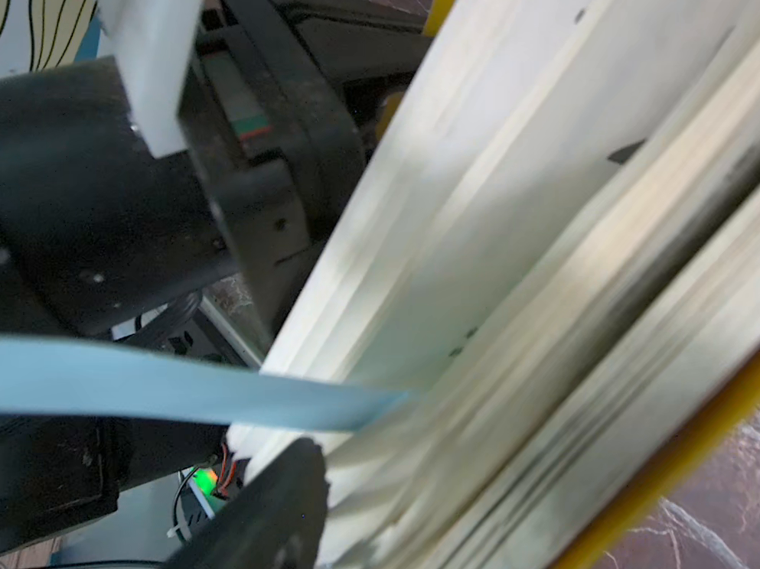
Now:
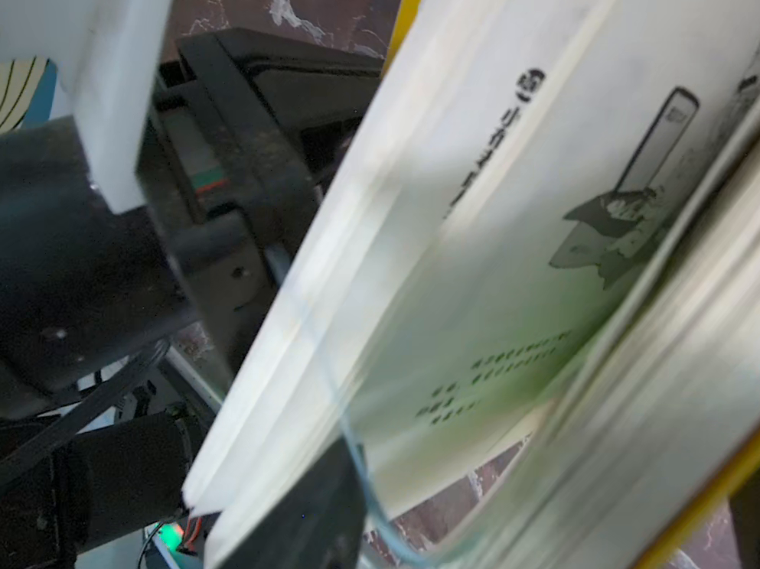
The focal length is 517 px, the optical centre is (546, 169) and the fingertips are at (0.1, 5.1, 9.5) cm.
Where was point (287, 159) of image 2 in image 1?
[332, 109]
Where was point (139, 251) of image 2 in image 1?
[178, 198]
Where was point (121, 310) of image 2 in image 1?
[158, 258]
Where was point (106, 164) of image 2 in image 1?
[148, 105]
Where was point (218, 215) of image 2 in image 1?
[262, 163]
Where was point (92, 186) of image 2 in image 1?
[133, 127]
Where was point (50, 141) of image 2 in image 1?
[90, 80]
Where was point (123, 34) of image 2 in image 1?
out of view
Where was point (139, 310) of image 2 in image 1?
[177, 259]
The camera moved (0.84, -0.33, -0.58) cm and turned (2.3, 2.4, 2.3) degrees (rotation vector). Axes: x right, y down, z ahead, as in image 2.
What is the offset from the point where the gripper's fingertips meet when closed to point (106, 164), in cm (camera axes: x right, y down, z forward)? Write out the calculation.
Same point in image 1: (148, 105)
Lens distortion: small, but non-square pixels can throw off triangulation
Depth ≈ 10.1 cm
Right of the camera = (x - centre x) * depth / focal length = (106 - 546) * 10.1 / 517 = -8.6 cm
Down from the camera = (y - centre y) * depth / focal length = (164 - 169) * 10.1 / 517 = -0.1 cm
Offset = (right, down, depth) - fingertips = (-8.6, -0.1, 10.1) - (0.1, 5.1, 9.5) = (-8.7, -5.2, 0.6) cm
Between the fingers? no
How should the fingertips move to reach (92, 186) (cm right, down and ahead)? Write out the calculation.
Same point in image 1: (133, 127)
Lens distortion: small, but non-square pixels can throw off triangulation
Depth ≈ 11.1 cm
Right of the camera = (x - centre x) * depth / focal length = (92 - 546) * 11.1 / 517 = -9.7 cm
Down from the camera = (y - centre y) * depth / focal length = (186 - 169) * 11.1 / 517 = 0.4 cm
Offset = (right, down, depth) - fingertips = (-9.7, 0.4, 11.1) - (0.1, 5.1, 9.5) = (-9.8, -4.7, 1.6) cm
Between the fingers? no
